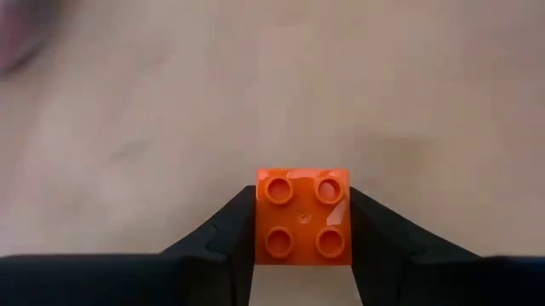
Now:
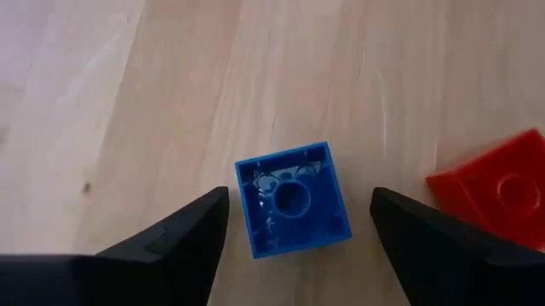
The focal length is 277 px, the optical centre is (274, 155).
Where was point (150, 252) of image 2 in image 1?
on the gripper
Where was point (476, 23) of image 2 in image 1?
out of view
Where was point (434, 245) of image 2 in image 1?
on the gripper
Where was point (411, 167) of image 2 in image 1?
out of view
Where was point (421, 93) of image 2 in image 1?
out of view
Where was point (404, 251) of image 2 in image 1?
on the gripper
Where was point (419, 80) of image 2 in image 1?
out of view
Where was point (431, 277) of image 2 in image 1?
on the gripper
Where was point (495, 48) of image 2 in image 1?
out of view
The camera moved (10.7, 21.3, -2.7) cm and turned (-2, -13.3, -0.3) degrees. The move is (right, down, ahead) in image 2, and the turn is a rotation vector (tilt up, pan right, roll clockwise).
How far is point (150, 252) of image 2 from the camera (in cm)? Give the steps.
Same point in image 1: it moves with the camera, so can't triangulate
Estimated depth ≈ 6.0 cm
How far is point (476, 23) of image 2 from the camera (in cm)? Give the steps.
Same point in image 1: out of view, so can't triangulate
Estimated depth ≈ 11.7 cm
